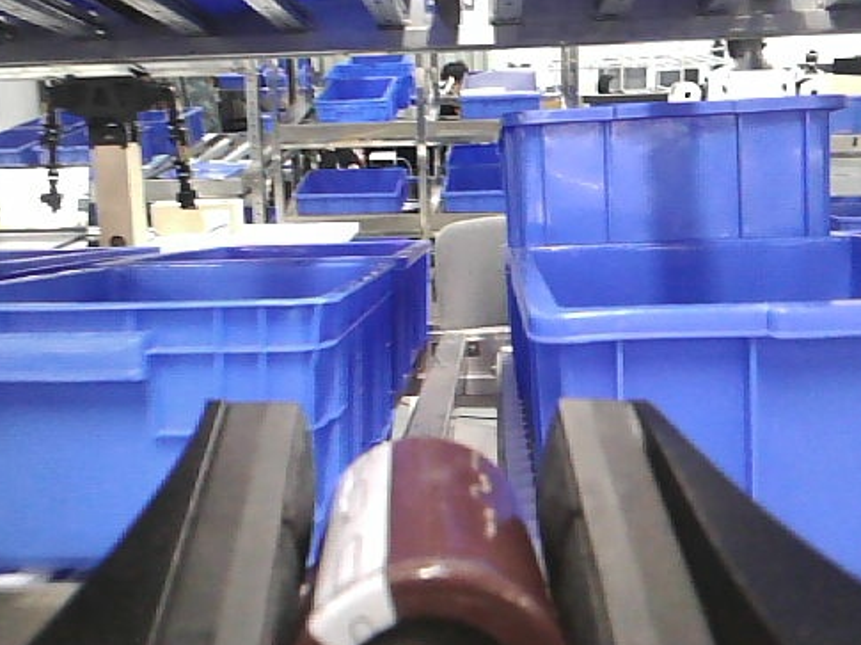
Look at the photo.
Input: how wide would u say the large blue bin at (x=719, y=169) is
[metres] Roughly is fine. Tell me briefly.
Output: 0.14 m, roughly.
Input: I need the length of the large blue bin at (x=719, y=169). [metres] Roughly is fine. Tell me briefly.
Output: 0.32 m or so.
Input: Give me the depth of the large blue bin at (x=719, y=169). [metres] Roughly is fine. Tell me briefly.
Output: Maybe 0.86 m.
